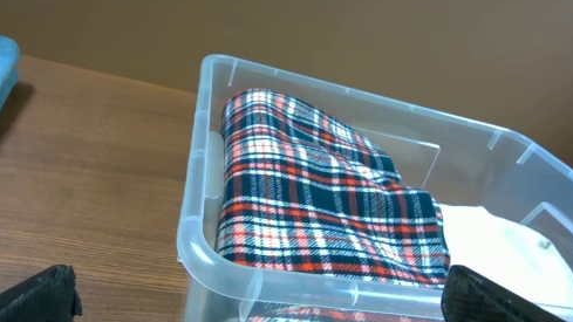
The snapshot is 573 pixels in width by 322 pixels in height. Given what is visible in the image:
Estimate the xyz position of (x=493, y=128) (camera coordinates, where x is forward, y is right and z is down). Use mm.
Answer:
(454, 240, -39)

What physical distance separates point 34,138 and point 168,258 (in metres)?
0.210

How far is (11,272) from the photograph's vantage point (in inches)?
10.06

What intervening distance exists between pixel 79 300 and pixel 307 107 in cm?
23.9

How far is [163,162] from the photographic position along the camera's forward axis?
0.421 metres

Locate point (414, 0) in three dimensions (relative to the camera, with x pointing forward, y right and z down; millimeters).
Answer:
(560, 186, -235)

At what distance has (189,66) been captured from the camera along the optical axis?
569mm

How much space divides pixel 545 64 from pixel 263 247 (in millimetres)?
661

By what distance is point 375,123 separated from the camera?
42.4 centimetres

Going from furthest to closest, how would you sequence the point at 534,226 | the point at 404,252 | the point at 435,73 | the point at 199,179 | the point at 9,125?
the point at 435,73 > the point at 534,226 > the point at 9,125 > the point at 404,252 > the point at 199,179

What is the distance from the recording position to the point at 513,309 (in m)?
0.073

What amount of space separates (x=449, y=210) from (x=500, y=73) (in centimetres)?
37.7

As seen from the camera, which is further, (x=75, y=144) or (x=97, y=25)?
(x=97, y=25)

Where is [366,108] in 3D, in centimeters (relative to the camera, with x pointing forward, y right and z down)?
(41.2, 8.4, -5.7)

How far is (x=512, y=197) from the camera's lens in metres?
0.457

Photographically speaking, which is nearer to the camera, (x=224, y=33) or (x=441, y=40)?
(x=224, y=33)

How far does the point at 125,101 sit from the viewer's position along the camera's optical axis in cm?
50.7

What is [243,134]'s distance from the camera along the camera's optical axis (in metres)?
0.282

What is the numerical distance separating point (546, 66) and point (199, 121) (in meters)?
0.658

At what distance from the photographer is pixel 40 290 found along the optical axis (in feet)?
0.256

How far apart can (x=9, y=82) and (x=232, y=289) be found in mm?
414

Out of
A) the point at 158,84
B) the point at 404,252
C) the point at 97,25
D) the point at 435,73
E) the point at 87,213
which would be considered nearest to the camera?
the point at 404,252
